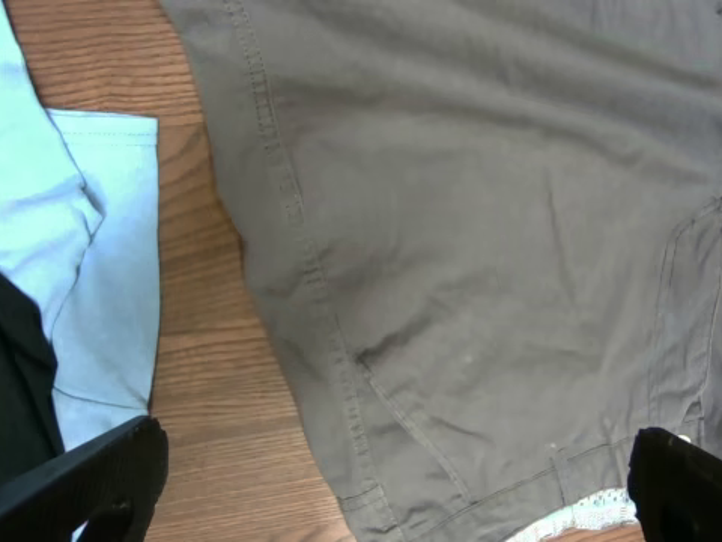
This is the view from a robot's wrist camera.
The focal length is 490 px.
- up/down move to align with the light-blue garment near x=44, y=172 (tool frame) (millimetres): 3 up
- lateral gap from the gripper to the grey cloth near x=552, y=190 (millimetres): 99 to the right
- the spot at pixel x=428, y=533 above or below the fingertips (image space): below
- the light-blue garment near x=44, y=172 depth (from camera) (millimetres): 270
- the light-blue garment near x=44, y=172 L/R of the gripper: left
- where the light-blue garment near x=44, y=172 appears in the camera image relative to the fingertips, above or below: above
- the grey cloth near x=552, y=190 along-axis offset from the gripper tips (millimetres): 242
